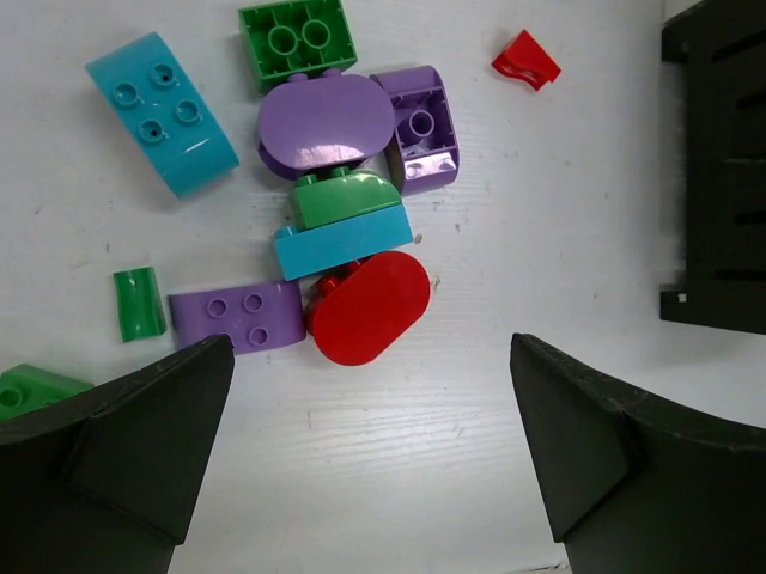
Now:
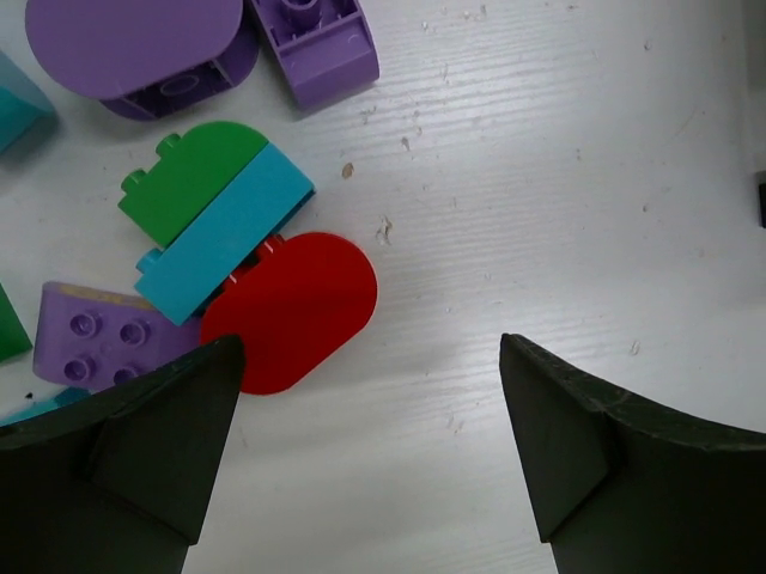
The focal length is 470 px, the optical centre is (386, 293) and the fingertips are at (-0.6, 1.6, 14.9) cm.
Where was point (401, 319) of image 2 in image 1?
[436, 346]
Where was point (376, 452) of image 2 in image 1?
[403, 443]
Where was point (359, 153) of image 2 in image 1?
[427, 229]
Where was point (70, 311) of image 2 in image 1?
[205, 300]
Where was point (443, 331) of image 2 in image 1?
[461, 359]
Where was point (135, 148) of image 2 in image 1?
[279, 197]
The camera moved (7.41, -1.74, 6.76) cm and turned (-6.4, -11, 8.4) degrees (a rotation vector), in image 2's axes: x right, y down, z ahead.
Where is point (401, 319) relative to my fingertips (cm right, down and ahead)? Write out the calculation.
Same point in image 1: (436, 346)
Lens distortion: small
With the camera's turn undone = (436, 346) rotated by (6.4, 11, -8.4) degrees = (533, 279)
Parallax in x = 533 - 401 = 132 px
Pixels from centre = 533 - 386 = 147 px
Depth = (focal length × move right - pixels from centre × move ahead) / parallax = (470 × 7.41 - 147 × 6.76) / 132 = (3482.7 - 993.72) / 132 = 2488.98 / 132 = 18.9 cm
Right of the camera = (x - centre x) × depth / focal length = (401 - 386) × 18.9 / 470 = 0.6 cm
Down from the camera = (y - centre y) × depth / focal length = (319 - 293) × 18.9 / 470 = 1.0 cm
From the fingertips = (right, down, depth) - fingertips = (0.6, 1.0, 18.9) - (-0.6, 1.6, 14.9) = (1.2, -0.6, 4.0) cm
Between the fingers? no
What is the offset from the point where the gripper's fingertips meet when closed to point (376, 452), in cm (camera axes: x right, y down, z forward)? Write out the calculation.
Same point in image 1: (403, 443)
Lens distortion: small
With the camera's turn undone = (403, 443) rotated by (6.4, 11, -8.4) degrees = (511, 380)
Parallax in x = 511 - 376 = 135 px
Pixels from centre = 511 - 386 = 125 px
Depth = (focal length × move right - pixels from centre × move ahead) / parallax = (470 × 7.41 - 125 × 6.76) / 135 = (3482.7 - 845) / 135 = 2637.7 / 135 = 19.5 cm
Right of the camera = (x - centre x) × depth / focal length = (376 - 386) × 19.5 / 470 = -0.4 cm
Down from the camera = (y - centre y) × depth / focal length = (452 - 293) × 19.5 / 470 = 6.6 cm
From the fingertips = (right, down, depth) - fingertips = (-0.4, 6.6, 19.5) - (-0.6, 1.6, 14.9) = (0.2, 5.0, 4.6) cm
Between the fingers? no
